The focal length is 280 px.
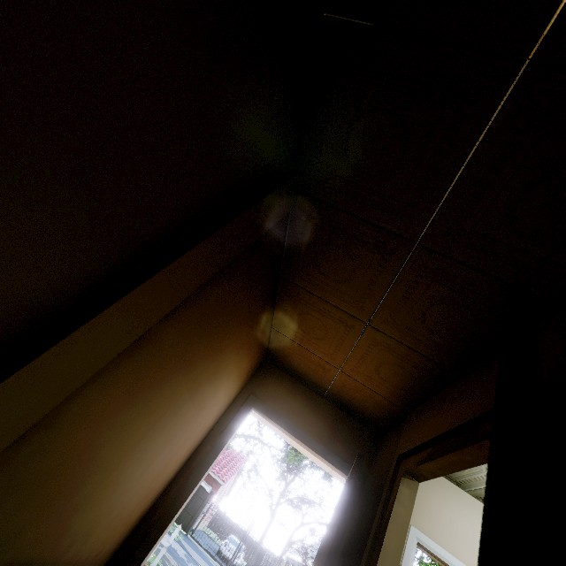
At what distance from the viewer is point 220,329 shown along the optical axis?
2334 millimetres

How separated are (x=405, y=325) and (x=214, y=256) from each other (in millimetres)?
1722

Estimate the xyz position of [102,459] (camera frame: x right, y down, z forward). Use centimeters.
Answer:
(-111, 109, 174)

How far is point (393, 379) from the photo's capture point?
2.96 m

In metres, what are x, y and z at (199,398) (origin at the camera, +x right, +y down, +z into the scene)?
(-0.79, 1.10, 2.69)

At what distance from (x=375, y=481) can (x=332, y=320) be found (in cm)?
189

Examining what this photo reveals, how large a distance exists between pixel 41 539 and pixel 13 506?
54 cm

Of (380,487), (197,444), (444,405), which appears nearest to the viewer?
(444,405)

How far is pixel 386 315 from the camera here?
2473 millimetres

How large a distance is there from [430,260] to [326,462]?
297cm

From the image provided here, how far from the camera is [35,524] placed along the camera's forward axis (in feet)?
4.91

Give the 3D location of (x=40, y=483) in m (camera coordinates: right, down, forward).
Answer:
(-1.18, 0.97, 1.37)

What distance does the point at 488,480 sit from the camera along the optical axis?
642mm

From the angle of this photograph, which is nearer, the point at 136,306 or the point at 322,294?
the point at 136,306

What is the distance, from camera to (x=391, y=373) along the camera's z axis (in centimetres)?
292

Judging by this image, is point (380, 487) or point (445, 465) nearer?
point (445, 465)

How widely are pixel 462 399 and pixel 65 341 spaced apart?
2545 mm

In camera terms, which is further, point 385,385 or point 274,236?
point 385,385

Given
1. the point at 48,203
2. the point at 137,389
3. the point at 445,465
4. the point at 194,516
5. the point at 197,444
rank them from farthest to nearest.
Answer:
1. the point at 194,516
2. the point at 197,444
3. the point at 445,465
4. the point at 137,389
5. the point at 48,203

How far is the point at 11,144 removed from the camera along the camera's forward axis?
70 centimetres

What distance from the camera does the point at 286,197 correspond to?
6.80 feet

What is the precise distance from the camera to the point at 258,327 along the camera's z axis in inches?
127

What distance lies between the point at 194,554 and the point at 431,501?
18231mm
